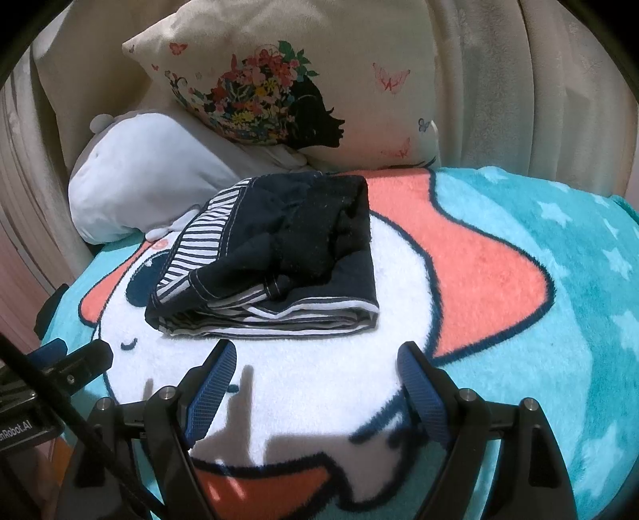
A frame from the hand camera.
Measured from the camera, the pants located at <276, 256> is 12.7 cm away.
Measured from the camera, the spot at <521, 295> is 12.8 cm away.
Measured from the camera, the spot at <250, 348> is 14.3 cm away.
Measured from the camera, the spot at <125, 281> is 23.3 cm away.
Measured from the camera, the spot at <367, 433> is 9.5 cm away.
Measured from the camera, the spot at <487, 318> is 12.5 cm away.
